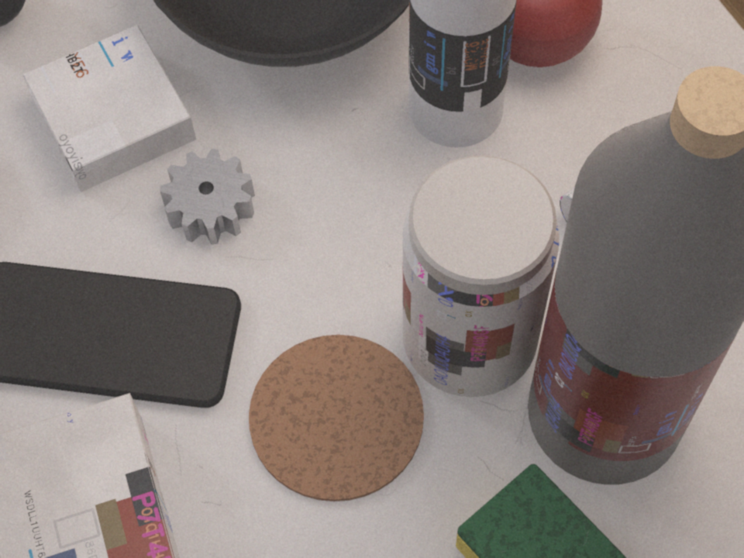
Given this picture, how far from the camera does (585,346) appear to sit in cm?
62.3

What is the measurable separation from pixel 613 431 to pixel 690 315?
0.139 m

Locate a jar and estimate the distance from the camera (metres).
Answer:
[477,273], 0.655 metres

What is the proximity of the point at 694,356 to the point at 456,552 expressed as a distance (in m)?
0.204

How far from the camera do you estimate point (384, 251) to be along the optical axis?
0.825m

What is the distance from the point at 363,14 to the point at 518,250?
29.3 cm

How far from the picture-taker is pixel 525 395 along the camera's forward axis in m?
0.782

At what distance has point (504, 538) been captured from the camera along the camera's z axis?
2.338 feet

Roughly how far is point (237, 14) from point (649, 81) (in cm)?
27.0

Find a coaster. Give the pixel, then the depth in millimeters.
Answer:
(336,418), 773 millimeters

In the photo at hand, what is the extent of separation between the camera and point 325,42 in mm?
887

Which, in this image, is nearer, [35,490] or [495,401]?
[35,490]

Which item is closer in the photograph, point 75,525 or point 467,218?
point 467,218

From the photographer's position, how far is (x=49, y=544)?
709 millimetres

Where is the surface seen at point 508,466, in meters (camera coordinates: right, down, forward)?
(0.076, 0.104, 0.763)

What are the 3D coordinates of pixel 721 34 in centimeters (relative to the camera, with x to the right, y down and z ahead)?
(22.7, -15.8, 89.0)

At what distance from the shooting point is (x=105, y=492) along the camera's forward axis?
72.0cm

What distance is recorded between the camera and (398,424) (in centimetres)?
77.1

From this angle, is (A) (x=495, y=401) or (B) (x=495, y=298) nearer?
(B) (x=495, y=298)
